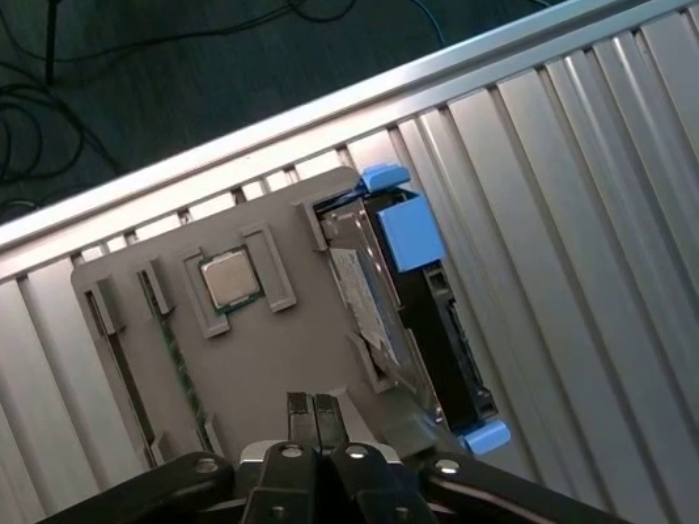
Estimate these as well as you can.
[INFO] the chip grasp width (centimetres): 3.3
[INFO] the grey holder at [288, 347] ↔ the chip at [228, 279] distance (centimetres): 6.2
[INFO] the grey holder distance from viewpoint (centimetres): 35.0
